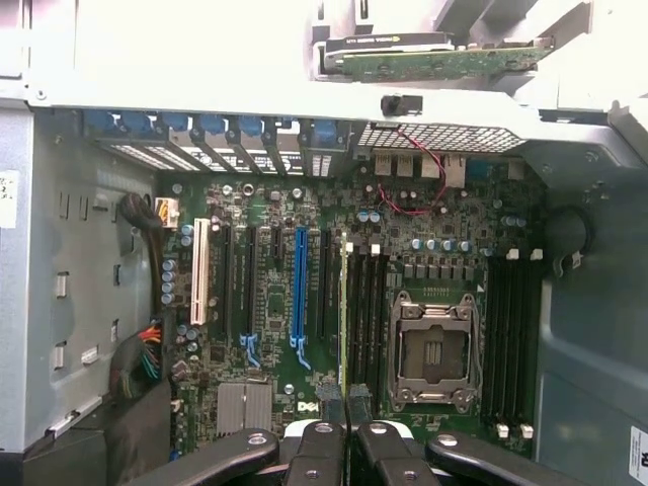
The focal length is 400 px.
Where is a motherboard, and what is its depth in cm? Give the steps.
Location: (307, 286)
Edge pixels: (165, 305), (535, 304)
Apparent span = √((535 − 165)² + (305 − 304)²) = 370 px
True span ≈ 31.4 cm
Depth = focal length × true span ÷ apparent span = 400 × 31.4 ÷ 370 = 33.9 cm
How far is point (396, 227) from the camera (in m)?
0.34
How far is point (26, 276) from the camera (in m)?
0.19
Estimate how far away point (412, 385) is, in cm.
33.5
